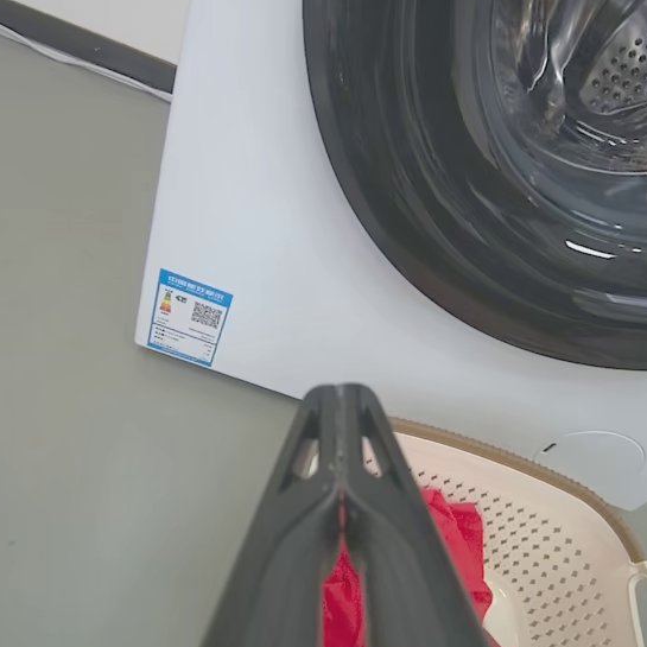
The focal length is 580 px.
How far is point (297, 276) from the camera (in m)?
0.478
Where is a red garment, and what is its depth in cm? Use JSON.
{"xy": [458, 520], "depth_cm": 51.4}
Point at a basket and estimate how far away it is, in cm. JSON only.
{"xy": [564, 559], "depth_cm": 50.9}
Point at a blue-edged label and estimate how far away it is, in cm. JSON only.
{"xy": [189, 316], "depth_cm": 53.0}
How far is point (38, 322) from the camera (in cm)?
57.7
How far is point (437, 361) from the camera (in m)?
0.527
